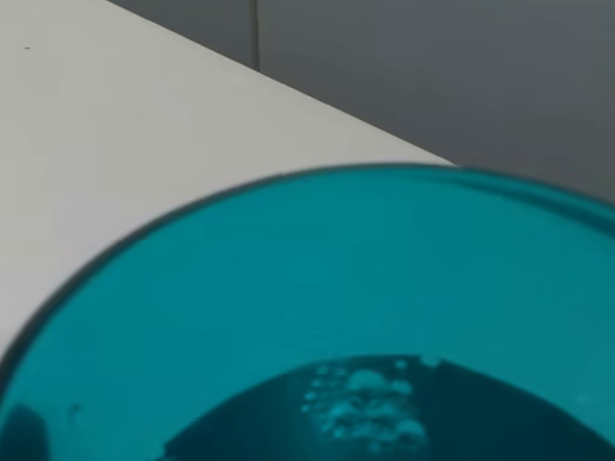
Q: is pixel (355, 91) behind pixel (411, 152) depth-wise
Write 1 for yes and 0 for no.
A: 1
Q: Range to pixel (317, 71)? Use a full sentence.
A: The camera's distance to pixel (317, 71) comes out to 453 millimeters.
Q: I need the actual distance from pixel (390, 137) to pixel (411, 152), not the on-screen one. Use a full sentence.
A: The distance of pixel (390, 137) from pixel (411, 152) is about 11 millimeters.
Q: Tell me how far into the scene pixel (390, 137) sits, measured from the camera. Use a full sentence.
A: Pixel (390, 137) appears at a camera distance of 294 millimeters.
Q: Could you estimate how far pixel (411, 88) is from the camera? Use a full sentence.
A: The photo places pixel (411, 88) at a depth of 420 millimeters.
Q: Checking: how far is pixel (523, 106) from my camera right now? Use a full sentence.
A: From where the picture was taken, pixel (523, 106) is about 385 millimeters away.
